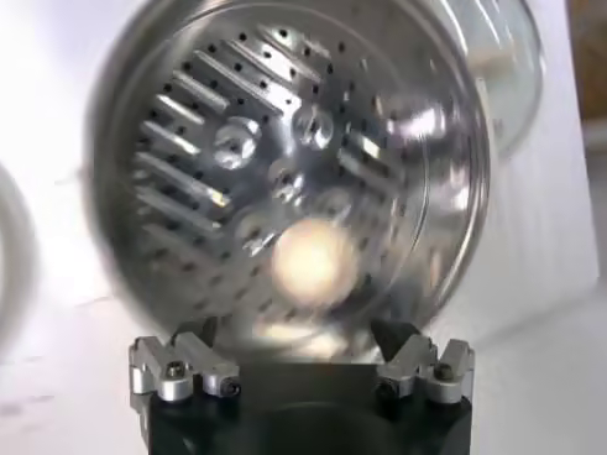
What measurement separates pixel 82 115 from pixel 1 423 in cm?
35.2

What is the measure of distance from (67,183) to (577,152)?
0.751 m

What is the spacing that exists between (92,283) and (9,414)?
0.553 feet

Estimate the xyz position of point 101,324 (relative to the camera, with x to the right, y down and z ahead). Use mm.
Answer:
(-234, 113, 453)

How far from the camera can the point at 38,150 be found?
418 mm

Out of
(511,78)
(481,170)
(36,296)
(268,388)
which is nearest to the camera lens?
(268,388)

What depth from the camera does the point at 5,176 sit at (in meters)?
0.407

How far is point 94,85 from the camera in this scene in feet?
1.419

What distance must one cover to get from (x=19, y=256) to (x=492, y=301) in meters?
0.643

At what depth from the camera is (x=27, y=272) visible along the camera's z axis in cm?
41.4

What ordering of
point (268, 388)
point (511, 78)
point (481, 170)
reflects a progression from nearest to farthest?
1. point (268, 388)
2. point (481, 170)
3. point (511, 78)

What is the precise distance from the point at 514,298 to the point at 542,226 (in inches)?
4.84

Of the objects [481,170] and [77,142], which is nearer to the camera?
[481,170]

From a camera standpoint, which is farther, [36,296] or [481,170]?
[36,296]

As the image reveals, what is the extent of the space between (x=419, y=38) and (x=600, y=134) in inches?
40.85

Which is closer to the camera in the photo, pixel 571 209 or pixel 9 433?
pixel 9 433

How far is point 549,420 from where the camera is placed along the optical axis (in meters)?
0.519

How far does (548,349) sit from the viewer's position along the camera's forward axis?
0.577 metres

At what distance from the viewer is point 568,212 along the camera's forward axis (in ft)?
2.243

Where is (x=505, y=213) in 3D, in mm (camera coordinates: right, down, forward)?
(307, -22, 639)

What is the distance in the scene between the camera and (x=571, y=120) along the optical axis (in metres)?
0.671

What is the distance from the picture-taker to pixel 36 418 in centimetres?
43.5

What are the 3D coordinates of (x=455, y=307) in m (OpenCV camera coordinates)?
(0.227, 0.120, 0.623)
